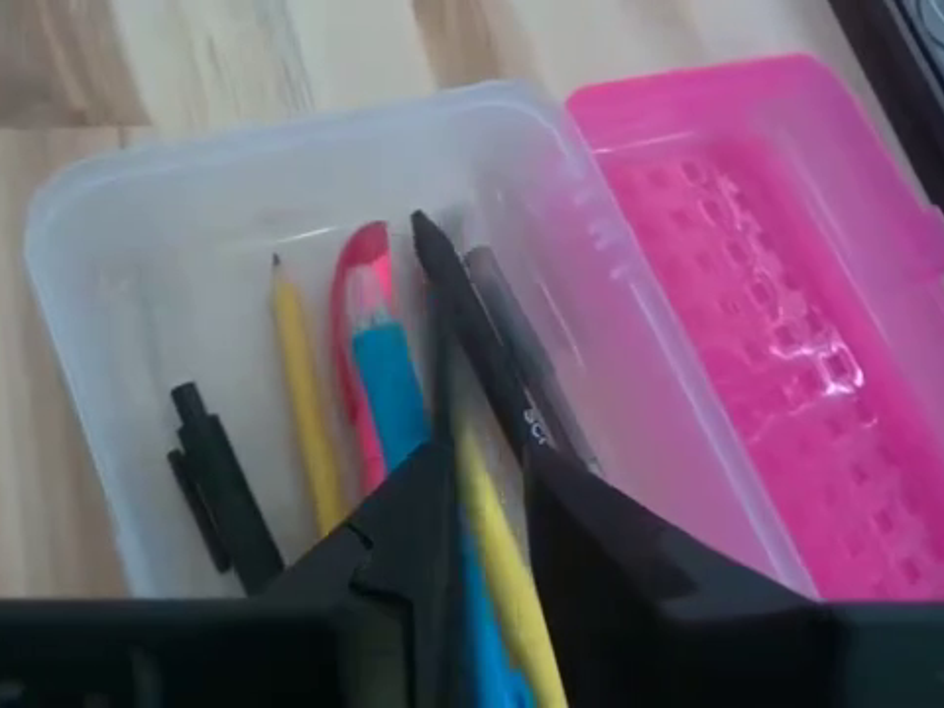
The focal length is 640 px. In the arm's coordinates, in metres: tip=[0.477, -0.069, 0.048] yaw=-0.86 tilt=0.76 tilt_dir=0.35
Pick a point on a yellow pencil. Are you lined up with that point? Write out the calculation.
Yellow pencil: pixel (486, 531)
Where the gripper would land if lowered straight down: (393, 506)
Offset right in the image ≈ 0.019 m
Offset up in the image ≈ -0.007 m
Image right, in the arm's axes = (cos(yaw), sin(yaw)) = (cos(-0.86), sin(-0.86)) = (0.652, -0.758)
Image up, in the arm's axes = (-sin(yaw), cos(yaw)) = (0.758, 0.652)
Move = offset right · image right + offset up · image up = 0.019 · (0.652, -0.758) + (-0.007) · (0.758, 0.652) = (0.007, -0.019) m
New position = tip + move = (0.477, -0.069) + (0.007, -0.019) = (0.484, -0.088) m
Distance to move = √(0.007² + (-0.019)²) = 0.02025 m
Lined up (within 0.02 m)? 0.02025 ≥ 0.02, so no
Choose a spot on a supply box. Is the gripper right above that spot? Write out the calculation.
Supply box: pixel (111, 236)
Where the gripper would land if lowered straight down: (393, 506)
Offset right in the image ≈ -0.071 m
Offset up in the image ≈ 0.055 m
Image right, in the arm's axes = (cos(yaw), sin(yaw)) = (cos(-0.86), sin(-0.86)) = (0.652, -0.758)
Image up, in the arm's axes = (-sin(yaw), cos(yaw)) = (0.758, 0.652)
Move = offset right · image right + offset up · image up = -0.071 · (0.652, -0.758) + 0.055 · (0.758, 0.652) = (-0.005, 0.090) m
New position = tip + move = (0.477, -0.069) + (-0.005, 0.090) = (0.472, 0.021) m
Distance to move = √((-0.005)² + 0.090²) = 0.090 m
Lined up (within 0.02 m)? 0.090 ≥ 0.02, so no
